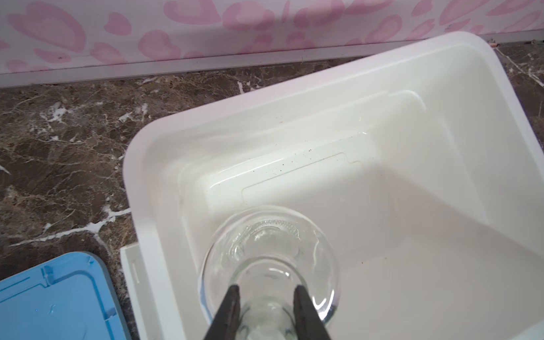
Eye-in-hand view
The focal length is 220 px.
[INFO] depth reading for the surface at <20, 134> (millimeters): 298
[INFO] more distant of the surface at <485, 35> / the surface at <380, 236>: surface at <485, 35>
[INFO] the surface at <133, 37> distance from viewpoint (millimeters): 311
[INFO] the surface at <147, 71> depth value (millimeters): 336
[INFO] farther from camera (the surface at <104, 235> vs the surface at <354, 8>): surface at <354, 8>
